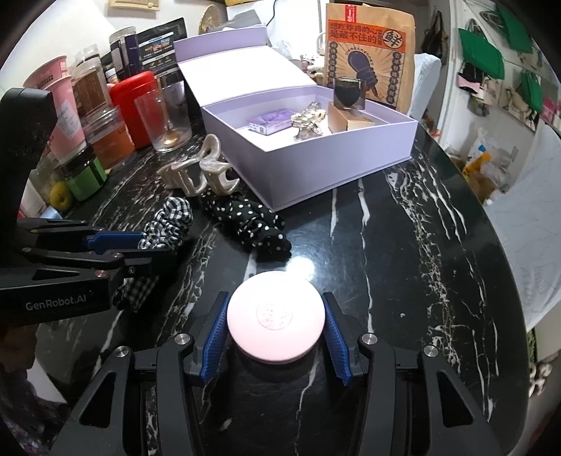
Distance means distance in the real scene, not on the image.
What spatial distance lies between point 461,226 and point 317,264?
0.168m

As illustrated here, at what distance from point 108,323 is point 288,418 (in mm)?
151

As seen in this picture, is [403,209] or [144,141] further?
[144,141]

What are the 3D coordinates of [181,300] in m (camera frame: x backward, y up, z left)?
(-0.140, -0.044, 0.068)

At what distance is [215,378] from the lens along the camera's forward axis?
10.5cm

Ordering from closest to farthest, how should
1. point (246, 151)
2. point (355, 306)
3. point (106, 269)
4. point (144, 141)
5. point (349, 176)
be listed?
point (106, 269), point (355, 306), point (246, 151), point (349, 176), point (144, 141)

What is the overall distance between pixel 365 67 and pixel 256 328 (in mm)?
397

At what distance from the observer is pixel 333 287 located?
0.140m

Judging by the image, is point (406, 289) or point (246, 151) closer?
point (406, 289)

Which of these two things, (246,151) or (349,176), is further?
(349,176)

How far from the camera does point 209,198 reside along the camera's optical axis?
0.579ft

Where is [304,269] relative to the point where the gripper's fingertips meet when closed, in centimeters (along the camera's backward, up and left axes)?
(-2.1, 1.5, -1.9)

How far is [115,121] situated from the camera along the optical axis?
0.248 metres

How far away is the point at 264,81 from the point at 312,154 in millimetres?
261

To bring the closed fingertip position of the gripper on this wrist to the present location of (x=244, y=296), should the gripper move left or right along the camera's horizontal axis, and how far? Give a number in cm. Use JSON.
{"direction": "left", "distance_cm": 1.8}

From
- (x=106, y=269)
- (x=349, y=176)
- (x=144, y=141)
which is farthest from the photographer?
(x=144, y=141)

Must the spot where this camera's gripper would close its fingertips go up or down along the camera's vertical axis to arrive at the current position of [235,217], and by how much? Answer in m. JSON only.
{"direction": "up", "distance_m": 0.053}

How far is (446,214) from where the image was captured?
0.174 metres

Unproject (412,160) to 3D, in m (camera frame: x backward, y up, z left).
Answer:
(-0.243, 0.109, -0.189)

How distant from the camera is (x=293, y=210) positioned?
18.9 cm

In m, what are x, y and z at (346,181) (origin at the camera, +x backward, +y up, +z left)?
(-0.210, 0.060, -0.073)

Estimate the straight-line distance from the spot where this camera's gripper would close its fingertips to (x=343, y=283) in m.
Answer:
0.046

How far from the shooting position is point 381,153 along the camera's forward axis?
207mm

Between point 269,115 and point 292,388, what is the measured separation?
0.359 metres

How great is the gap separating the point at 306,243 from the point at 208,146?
14.6 cm

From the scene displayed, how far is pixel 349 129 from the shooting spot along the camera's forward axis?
219 millimetres

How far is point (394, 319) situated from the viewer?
0.391 feet
